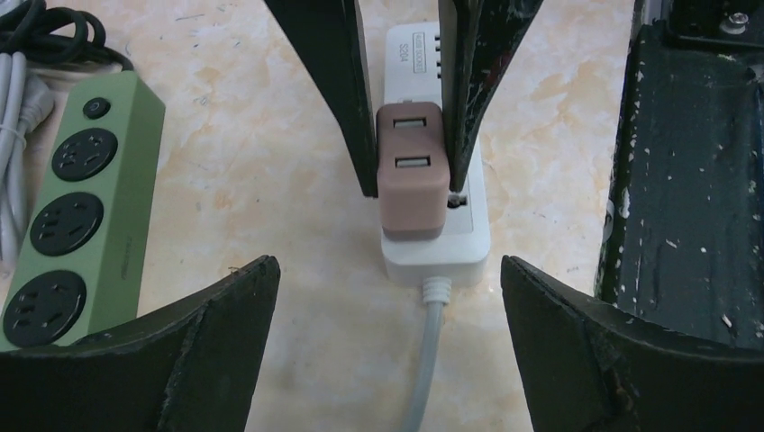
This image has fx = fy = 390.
Does the plug at (412, 173) surpass 6 centimetres in width? Yes or no? -> No.
Need to know how long the plug at (412, 173) is before moving on. Say it as you would aloud. -> Five centimetres.
Kindly provide the distance between the white power strip at (450, 256) and the plug at (412, 173). Say it as you would aloud. -> Five centimetres.
